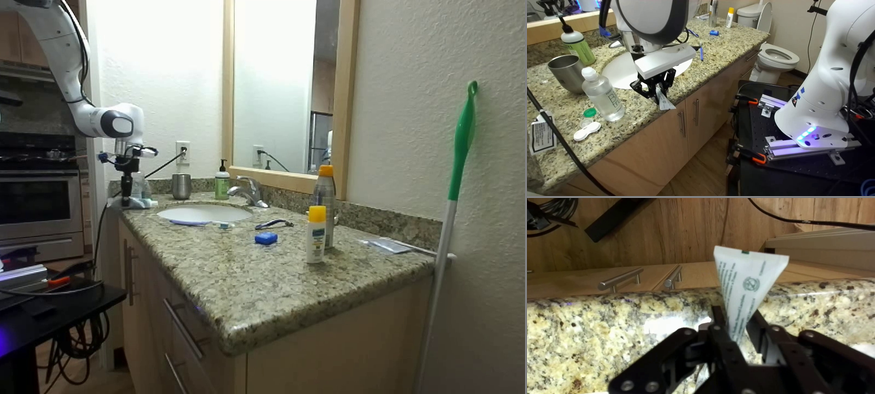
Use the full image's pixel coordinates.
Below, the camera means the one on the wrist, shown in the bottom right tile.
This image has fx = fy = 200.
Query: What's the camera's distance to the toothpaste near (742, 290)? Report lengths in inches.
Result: About 5.5 inches
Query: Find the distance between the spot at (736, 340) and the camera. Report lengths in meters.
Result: About 0.148 meters
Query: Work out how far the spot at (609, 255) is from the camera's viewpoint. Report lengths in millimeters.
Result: About 1043 millimeters
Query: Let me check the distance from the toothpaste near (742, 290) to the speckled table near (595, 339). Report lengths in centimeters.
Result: About 14.7 centimeters
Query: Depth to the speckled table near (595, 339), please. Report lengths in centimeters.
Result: About 19.1 centimeters
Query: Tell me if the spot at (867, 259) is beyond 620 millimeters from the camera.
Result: No
